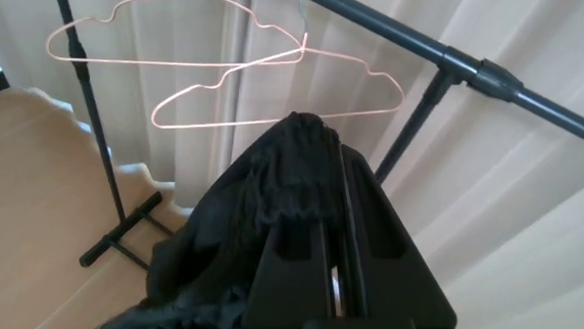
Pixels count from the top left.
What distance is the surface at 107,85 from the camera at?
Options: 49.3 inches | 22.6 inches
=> 49.3 inches
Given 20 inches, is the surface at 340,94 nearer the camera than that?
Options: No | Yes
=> No
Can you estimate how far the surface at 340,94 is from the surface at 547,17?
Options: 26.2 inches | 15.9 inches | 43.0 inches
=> 15.9 inches
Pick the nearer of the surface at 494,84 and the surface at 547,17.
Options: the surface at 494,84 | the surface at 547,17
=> the surface at 494,84
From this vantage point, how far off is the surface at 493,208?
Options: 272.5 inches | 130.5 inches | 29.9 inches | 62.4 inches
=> 29.9 inches
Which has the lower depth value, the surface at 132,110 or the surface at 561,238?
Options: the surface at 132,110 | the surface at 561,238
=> the surface at 561,238
